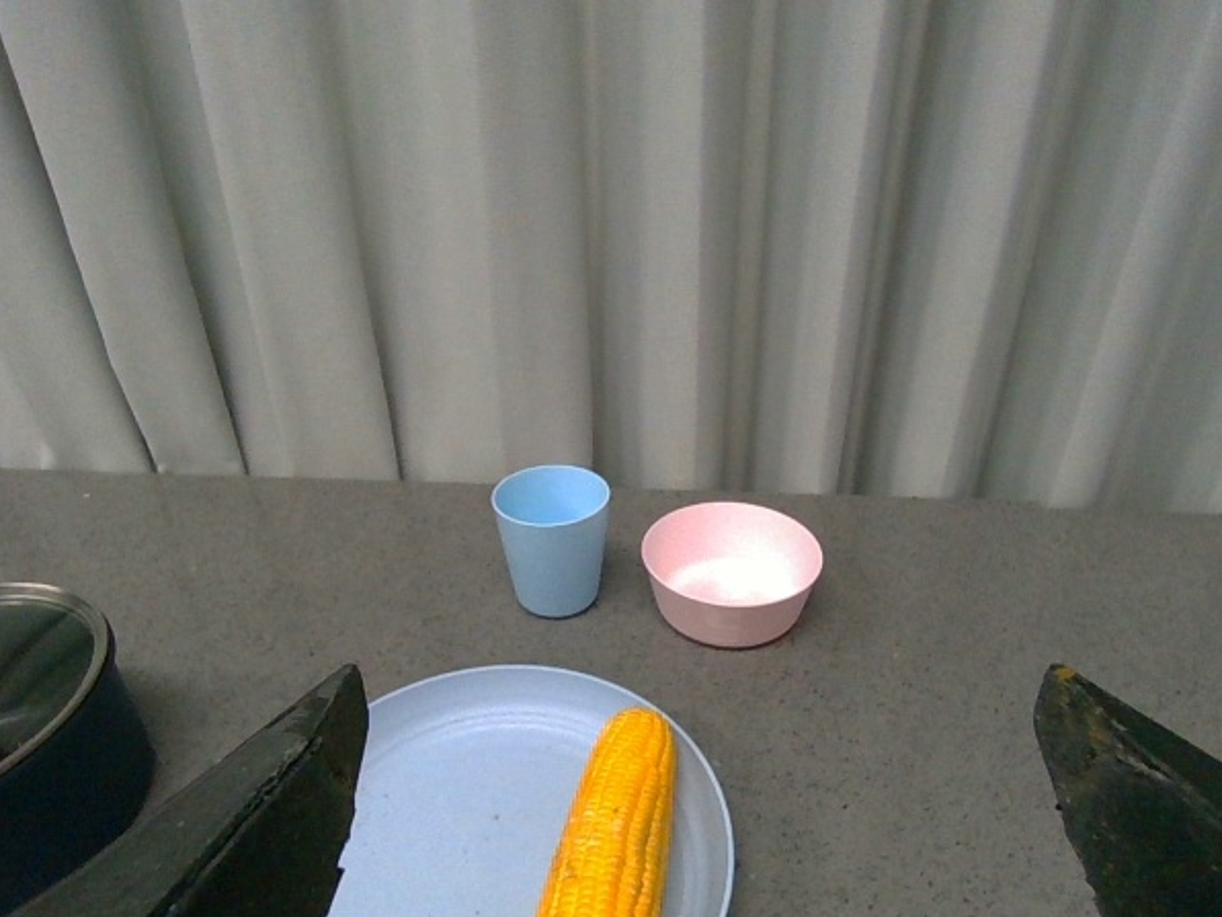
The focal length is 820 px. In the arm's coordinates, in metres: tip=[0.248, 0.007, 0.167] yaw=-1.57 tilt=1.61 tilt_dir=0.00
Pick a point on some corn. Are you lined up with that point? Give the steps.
Corn: at (601, 850)
Where the gripper would land, going straight down: below the image
Offset right in the image ≈ -0.021 m
Offset up in the image ≈ 0.156 m
Image right, in the arm's axes = (cos(yaw), sin(yaw)) = (cos(-1.57), sin(-1.57)) = (0.001, -1.000)
Image up, in the arm's axes = (-sin(yaw), cos(yaw)) = (1.000, 0.001)
Move = offset right · image right + offset up · image up = -0.021 · (0.001, -1.000) + 0.156 · (1.000, 0.001) = (0.156, 0.021) m
Goal = tip + move = (0.248, 0.007) + (0.156, 0.021) = (0.404, 0.028) m
Distance to move = √(0.156² + 0.021²) = 0.157 m
Lined up (within 0.02 m)? 0.157 ≥ 0.02, so no
